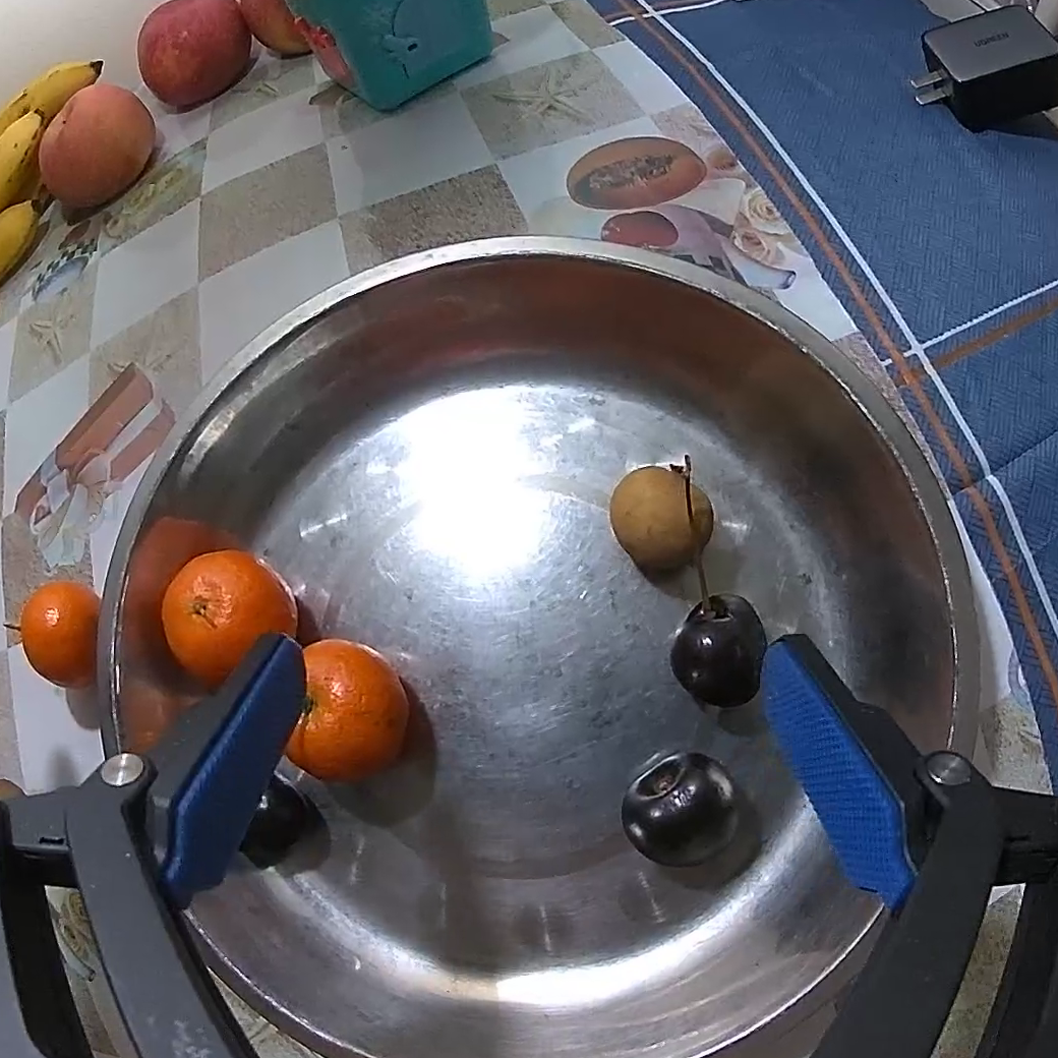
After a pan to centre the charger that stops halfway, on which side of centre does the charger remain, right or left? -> right
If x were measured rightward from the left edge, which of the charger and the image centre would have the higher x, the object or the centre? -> the object
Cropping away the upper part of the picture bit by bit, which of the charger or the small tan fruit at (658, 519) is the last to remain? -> the small tan fruit
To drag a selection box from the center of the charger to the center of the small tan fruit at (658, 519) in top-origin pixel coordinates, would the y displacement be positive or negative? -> positive
